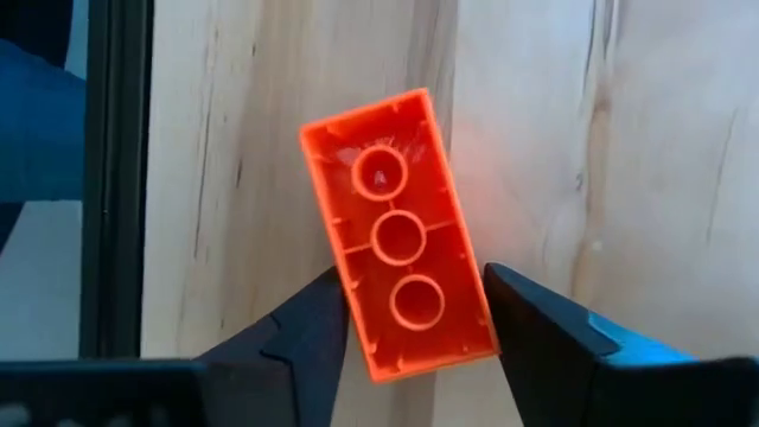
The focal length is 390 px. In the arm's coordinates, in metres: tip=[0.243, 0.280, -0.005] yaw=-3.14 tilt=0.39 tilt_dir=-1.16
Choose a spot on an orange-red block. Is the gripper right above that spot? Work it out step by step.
Orange-red block: at (399, 237)
Where the gripper would land: (423, 280)
Error right in the picture ≈ -0.004 m
Error up in the picture ≈ 0.013 m
Picture right, in the arm's axes = (cos(yaw), sin(yaw)) = (cos(-3.14), sin(-3.14)) = (-1.000, -0.002)
Picture up, in the arm's axes = (-sin(yaw), cos(yaw)) = (0.002, -1.000)
Move = error right × picture right + error up × picture up = -0.004 × (-1.000, -0.002) + 0.013 × (0.002, -1.000) = (0.004, -0.013) m
New position = tip + move = (0.243, 0.280) + (0.004, -0.013) = (0.247, 0.267) m
Length of the move = √(0.004² + (-0.013)²) = 0.014 m
Lined up (within 0.02 m)? 0.014 < 0.02, so yes
